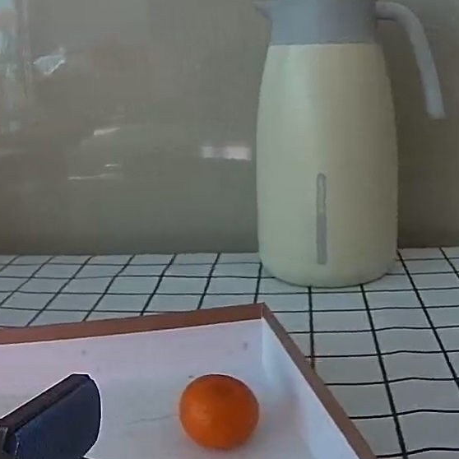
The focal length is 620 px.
So the gripper opens to 62mm. Is the small orange seen at <220, 409> too wide for it? (Y/N) -> N
Camera-relative depth: does the cream thermos jug move closer or farther to get to the small orange seen at <220, 409>? -> Closer
In the picture, would the small orange seen at <220, 409> be moved right or left to get to the cream thermos jug? -> Right
To get the cream thermos jug onto the small orange seen at <220, 409>, is the required image direction down or up? -> Down
